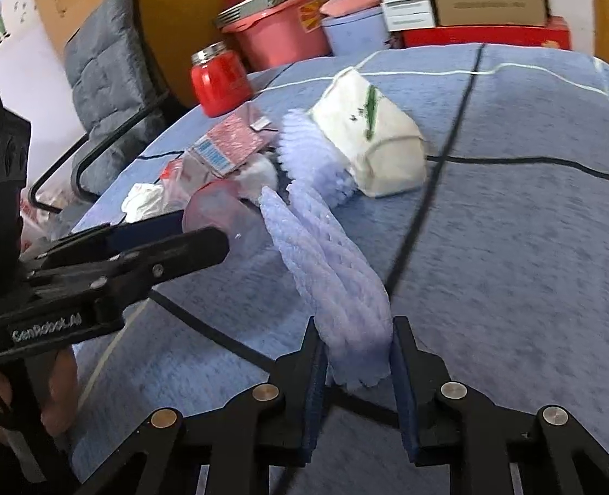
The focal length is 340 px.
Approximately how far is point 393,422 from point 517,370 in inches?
2.01

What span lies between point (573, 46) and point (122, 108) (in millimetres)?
1070

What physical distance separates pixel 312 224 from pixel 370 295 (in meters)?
0.040

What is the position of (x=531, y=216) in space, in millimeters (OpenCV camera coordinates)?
(114, -16, 143)

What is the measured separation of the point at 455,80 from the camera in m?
0.280

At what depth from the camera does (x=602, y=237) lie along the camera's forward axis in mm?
116

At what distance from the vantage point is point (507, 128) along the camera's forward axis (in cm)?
19.8

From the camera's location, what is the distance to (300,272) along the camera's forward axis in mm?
124

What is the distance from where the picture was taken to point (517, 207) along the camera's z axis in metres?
0.150

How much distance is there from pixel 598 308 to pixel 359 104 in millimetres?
172

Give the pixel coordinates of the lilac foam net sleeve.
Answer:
(336, 281)

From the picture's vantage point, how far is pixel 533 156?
168mm

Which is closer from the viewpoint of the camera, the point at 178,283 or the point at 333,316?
the point at 333,316

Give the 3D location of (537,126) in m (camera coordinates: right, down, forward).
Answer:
(0.162, -0.087, 0.186)

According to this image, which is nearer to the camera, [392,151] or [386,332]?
[386,332]

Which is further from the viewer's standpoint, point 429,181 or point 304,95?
point 304,95

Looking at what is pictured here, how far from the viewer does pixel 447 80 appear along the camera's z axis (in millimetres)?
283

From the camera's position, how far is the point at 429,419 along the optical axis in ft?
0.223
